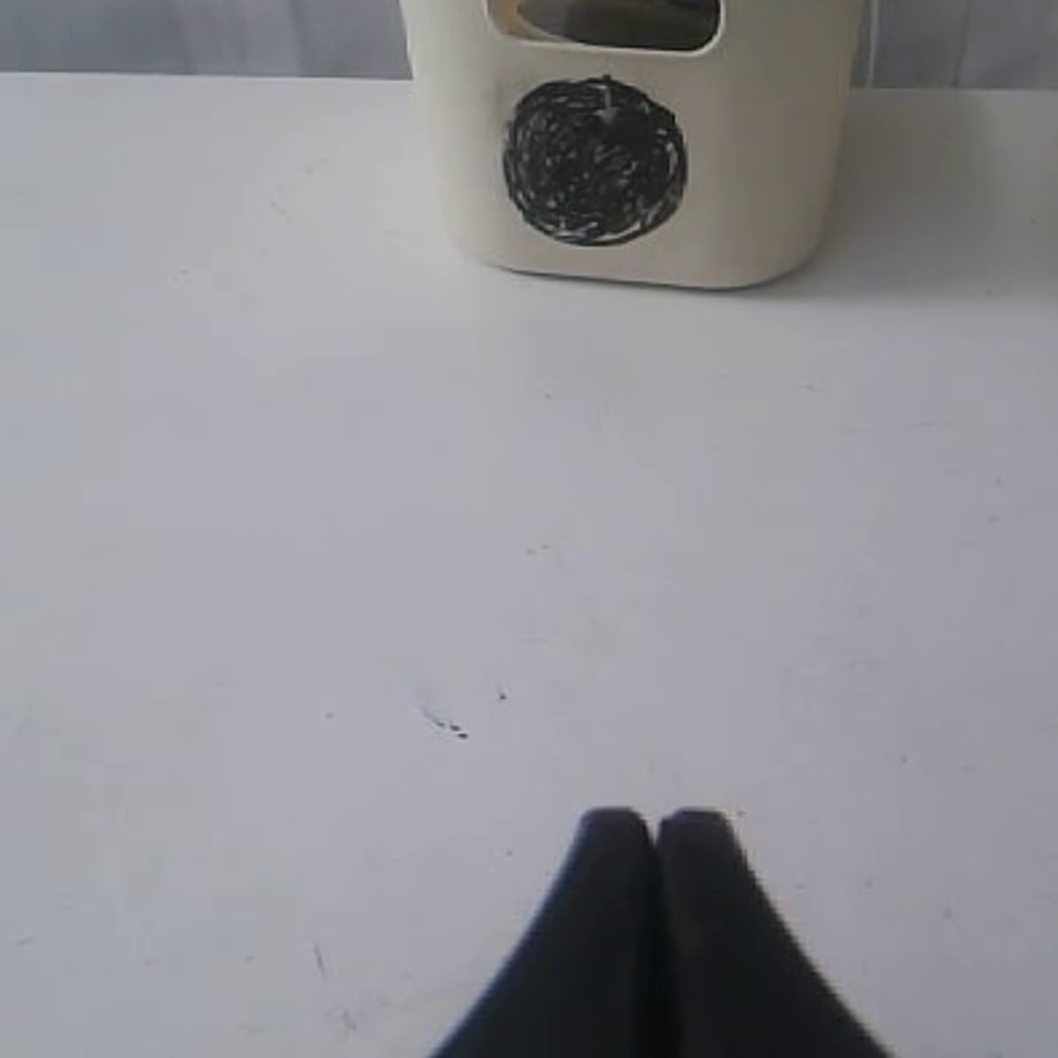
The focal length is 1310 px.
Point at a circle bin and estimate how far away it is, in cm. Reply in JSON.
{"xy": [630, 124], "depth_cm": 45.3}
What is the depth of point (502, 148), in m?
0.465
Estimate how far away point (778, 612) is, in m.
0.365
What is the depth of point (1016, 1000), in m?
0.271
